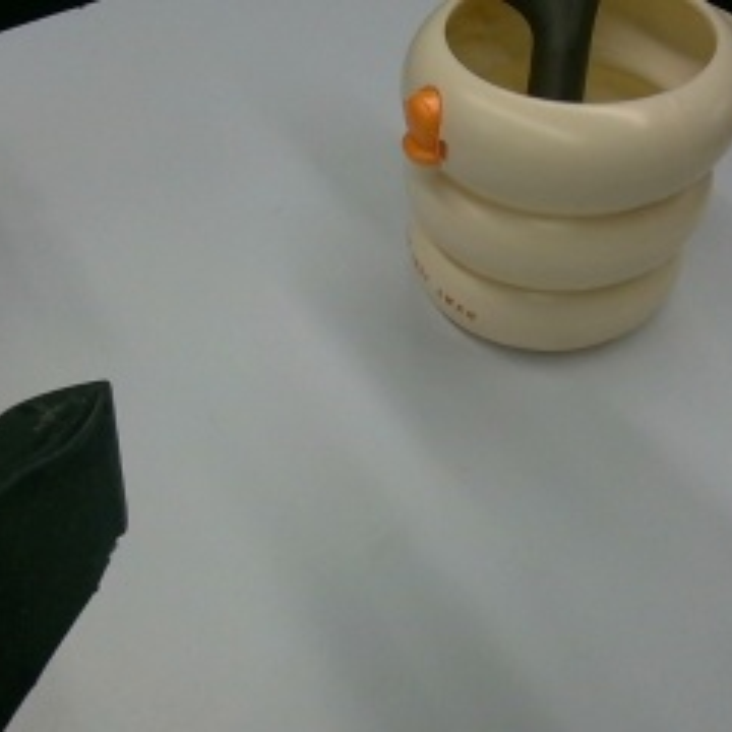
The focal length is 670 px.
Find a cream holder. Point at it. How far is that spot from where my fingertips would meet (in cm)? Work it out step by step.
Where the fingertips would meet: at (438, 403), depth ≈ 11.2 cm
Cream holder: at (559, 190), depth ≈ 18.1 cm
Forward = object depth - fingertip depth = 18.1 - 11.2 = 6.9 cm
Right of the fingertips ≈ 3.9 cm
Down from the fingertips ≈ -5.4 cm
Straight-line distance = sqrt(forward^2 + right^2 + down^2) = sqrt(6.9^2 + 3.9^2 + (-5.4)^2) = 9.6 cm
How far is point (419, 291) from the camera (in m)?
0.270
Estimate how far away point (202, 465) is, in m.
0.230
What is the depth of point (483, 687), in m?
0.183
